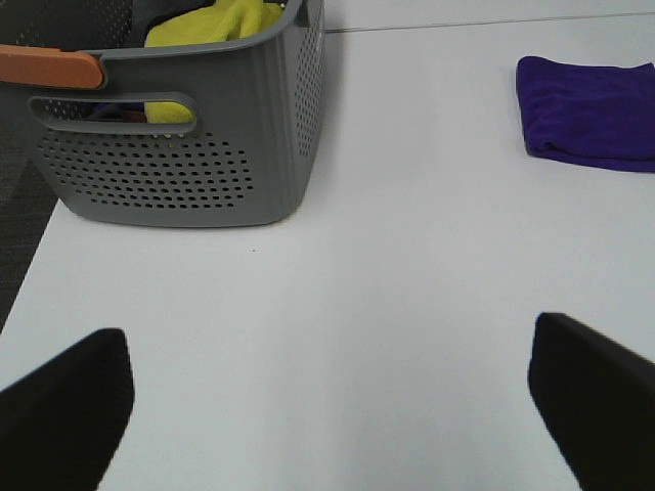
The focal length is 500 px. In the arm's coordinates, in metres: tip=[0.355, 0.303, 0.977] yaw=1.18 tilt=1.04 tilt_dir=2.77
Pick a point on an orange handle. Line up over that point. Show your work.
Orange handle: pixel (51, 63)
Going straight down, the gripper lands: below the image
Offset right in the image ≈ -0.175 m
Offset up in the image ≈ 0.232 m
Image right, in the arm's axes = (cos(yaw), sin(yaw)) = (cos(1.18), sin(1.18)) = (0.381, 0.925)
Image up, in the arm's axes = (-sin(yaw), cos(yaw)) = (-0.925, 0.381)
Move = offset right × image right + offset up × image up = -0.175 × (0.381, 0.925) + 0.232 × (-0.925, 0.381) = (-0.281, -0.073) m
New position = tip + move = (0.355, 0.303) + (-0.281, -0.073) = (0.074, 0.230) m
Distance to move = √((-0.281)² + (-0.073)²) = 0.290 m
Lined up already (within 0.02 m)? 0.290 ≥ 0.02, so no
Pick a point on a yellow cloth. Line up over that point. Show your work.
Yellow cloth: pixel (220, 25)
Going straight down, the gripper lands: below the image
Offset right in the image ≈ -0.101 m
Offset up in the image ≈ 0.394 m
Image right, in the arm's axes = (cos(yaw), sin(yaw)) = (cos(1.18), sin(1.18)) = (0.381, 0.925)
Image up, in the arm's axes = (-sin(yaw), cos(yaw)) = (-0.925, 0.381)
Move = offset right × image right + offset up × image up = -0.101 × (0.381, 0.925) + 0.394 × (-0.925, 0.381) = (-0.403, 0.057) m
New position = tip + move = (0.355, 0.303) + (-0.403, 0.057) = (-0.048, 0.360) m
Distance to move = √((-0.403)² + 0.057²) = 0.407 m
Lined up already (within 0.02 m)? 0.407 ≥ 0.02, so no
